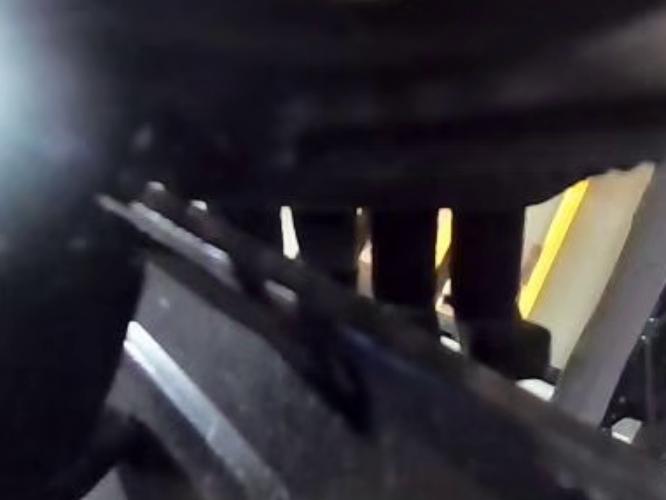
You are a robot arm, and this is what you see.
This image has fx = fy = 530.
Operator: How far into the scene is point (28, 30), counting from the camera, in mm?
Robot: 53mm.
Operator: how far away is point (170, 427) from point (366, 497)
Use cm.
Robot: Approximately 3.5cm.
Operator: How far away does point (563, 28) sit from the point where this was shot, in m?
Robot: Estimated at 0.058m.
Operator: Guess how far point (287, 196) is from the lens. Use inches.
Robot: It's about 2.7in away.
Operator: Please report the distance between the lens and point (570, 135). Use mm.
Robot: Roughly 64mm from the viewpoint.
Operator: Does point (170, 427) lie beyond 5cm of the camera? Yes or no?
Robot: Yes
